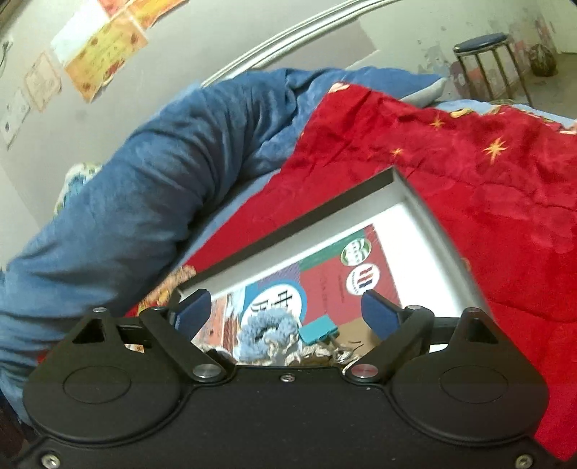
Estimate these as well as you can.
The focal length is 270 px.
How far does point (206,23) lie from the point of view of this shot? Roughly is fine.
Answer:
825 millimetres
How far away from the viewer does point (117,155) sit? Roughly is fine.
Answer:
504 millimetres
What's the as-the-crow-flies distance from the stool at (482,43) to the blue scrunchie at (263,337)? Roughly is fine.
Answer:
1332 millimetres
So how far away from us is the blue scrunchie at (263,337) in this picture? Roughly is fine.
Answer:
211 millimetres
